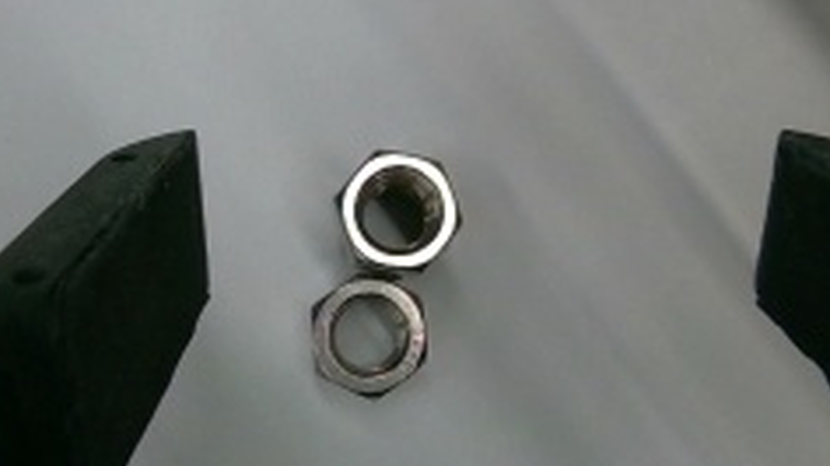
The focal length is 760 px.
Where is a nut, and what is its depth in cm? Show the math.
Pixel: (397, 183)
Opposite edges: (399, 152), (399, 271)
Size in the image = 271 - 152 = 119 px
True size ≈ 2.3 cm
Distance = focal length · true size / size in the image = 760 · 2.3 / 119 = 14.7 cm
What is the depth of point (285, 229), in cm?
15.3
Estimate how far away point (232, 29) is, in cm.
16.2
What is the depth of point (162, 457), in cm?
14.1
